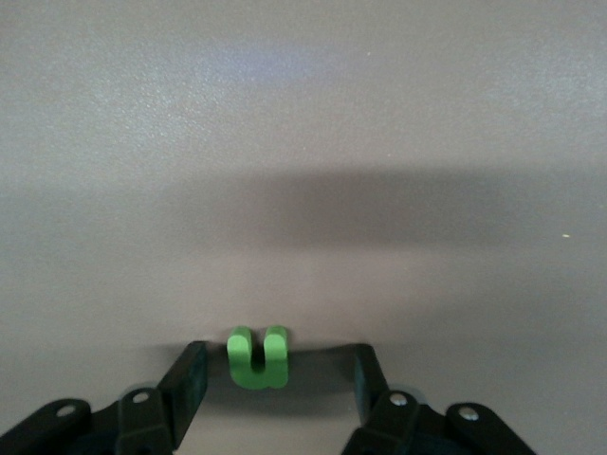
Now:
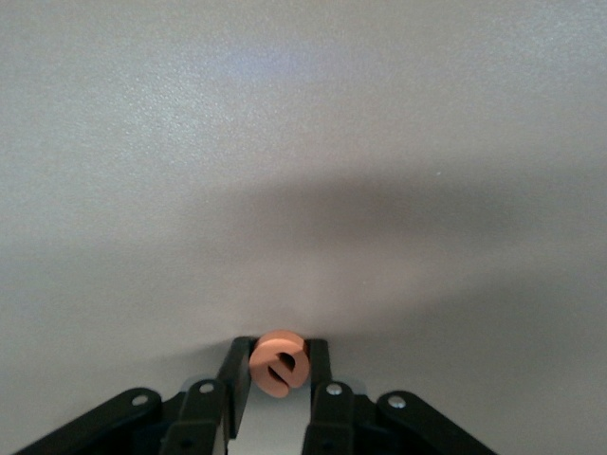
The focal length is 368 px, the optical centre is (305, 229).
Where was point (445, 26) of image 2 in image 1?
[370, 292]
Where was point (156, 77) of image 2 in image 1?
[102, 295]
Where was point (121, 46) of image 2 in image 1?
[72, 265]
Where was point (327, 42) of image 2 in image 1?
[262, 290]
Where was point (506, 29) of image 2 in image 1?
[425, 302]
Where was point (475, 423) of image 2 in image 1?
out of view
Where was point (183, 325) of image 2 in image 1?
out of view
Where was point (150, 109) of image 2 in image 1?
[93, 320]
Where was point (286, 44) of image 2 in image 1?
[225, 286]
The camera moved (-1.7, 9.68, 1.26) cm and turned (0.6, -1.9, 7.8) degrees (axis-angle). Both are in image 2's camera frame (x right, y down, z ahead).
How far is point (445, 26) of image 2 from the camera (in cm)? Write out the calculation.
Match in image 1: (370, 292)
Lens distortion: small
Corrected for the turn = (370, 292) rotated by (-0.6, 1.9, -7.8) degrees = (391, 286)
Parallax in y = 286 - 26 = 260 px
Pixels from centre = 286 - 229 = 57 px
Depth = (focal length × move down - pixels from centre × move ahead) / parallax = (368 × 9.68 - 57 × 1.26) / 260 = (3562.24 - 71.82) / 260 = 3490.42 / 260 = 13.4 cm
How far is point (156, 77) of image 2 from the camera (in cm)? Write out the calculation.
Match in image 1: (102, 295)
Lens distortion: small
Corrected for the turn = (102, 295) rotated by (-0.6, 1.9, -7.8) degrees = (128, 324)
Parallax in y = 324 - 77 = 247 px
Pixels from centre = 324 - 229 = 95 px
Depth = (focal length × move down - pixels from centre × move ahead) / parallax = (368 × 9.68 - 95 × 1.26) / 247 = (3562.24 - 119.7) / 247 = 3442.54 / 247 = 13.9 cm
